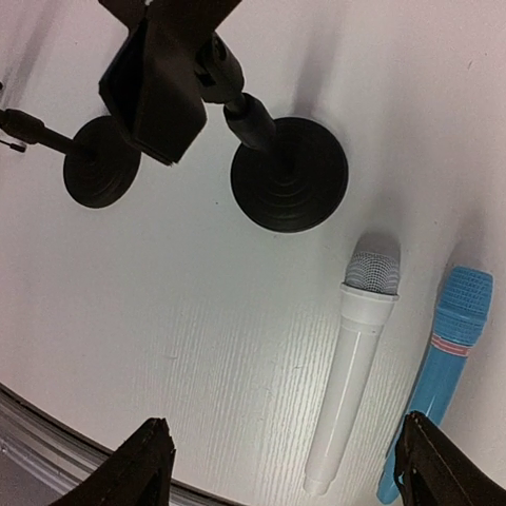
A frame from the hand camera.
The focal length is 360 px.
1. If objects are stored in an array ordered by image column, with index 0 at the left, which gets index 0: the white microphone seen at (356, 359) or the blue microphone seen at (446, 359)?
The white microphone
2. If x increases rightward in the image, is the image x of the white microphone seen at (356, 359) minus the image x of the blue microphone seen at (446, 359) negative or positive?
Negative
